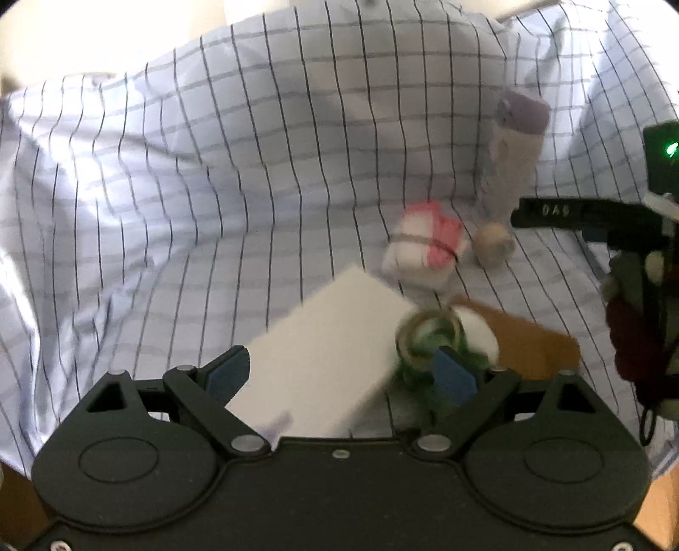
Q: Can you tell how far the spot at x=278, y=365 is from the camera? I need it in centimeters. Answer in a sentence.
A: From the look of it, the spot at x=278, y=365 is 21.4cm from the camera.
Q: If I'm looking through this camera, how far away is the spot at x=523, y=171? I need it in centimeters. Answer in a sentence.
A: From the look of it, the spot at x=523, y=171 is 29.9cm from the camera.
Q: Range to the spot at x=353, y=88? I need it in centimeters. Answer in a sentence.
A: From the viewpoint of this photo, the spot at x=353, y=88 is 29.7cm away.
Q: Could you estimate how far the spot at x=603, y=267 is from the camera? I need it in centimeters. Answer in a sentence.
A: From the look of it, the spot at x=603, y=267 is 29.5cm from the camera.
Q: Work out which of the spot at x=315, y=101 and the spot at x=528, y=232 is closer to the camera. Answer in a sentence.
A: Comparing how far the spot at x=315, y=101 and the spot at x=528, y=232 are from the camera, the nearer is the spot at x=315, y=101.
